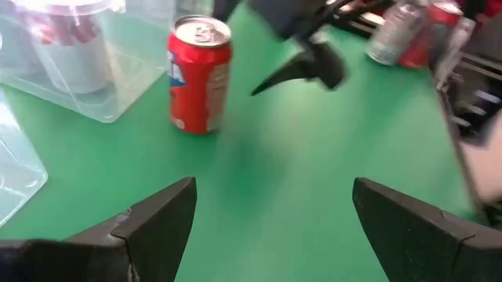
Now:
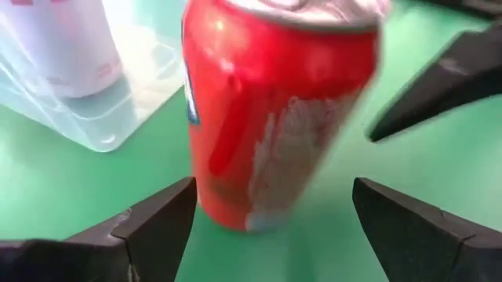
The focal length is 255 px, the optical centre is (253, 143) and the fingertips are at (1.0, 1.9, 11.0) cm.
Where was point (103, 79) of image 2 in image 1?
[101, 82]
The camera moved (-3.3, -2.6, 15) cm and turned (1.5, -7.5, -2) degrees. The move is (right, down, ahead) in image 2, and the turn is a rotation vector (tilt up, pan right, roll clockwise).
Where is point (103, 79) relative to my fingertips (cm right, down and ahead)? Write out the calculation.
Same point in image 1: (101, 82)
Lens distortion: small
Without the rotation = (101, 82) rotated by (-1.5, 7.5, 2) degrees = (146, 88)
Shift in x = 146 - 103 = 43 px
Pixels from centre = 146 - 253 = -107 px
Depth = (focal length * move right - pixels from centre * move ahead) / shift = (255 * (-3.3) - (-107) * 15) / 43 = (-841.5 - (-1605)) / 43 = 763.5 / 43 = 17.8 cm
Right of the camera = (x - centre x) * depth / focal length = (103 - 253) * 17.8 / 255 = -10.5 cm
Down from the camera = (y - centre y) * depth / focal length = (79 - 143) * 17.8 / 255 = -4.5 cm
Offset = (right, down, depth) - fingertips = (-10.5, -4.5, 17.8) - (1.0, 1.9, 11.0) = (-11.5, -6.4, 6.8) cm
Would closing now pinch that exact spot? no
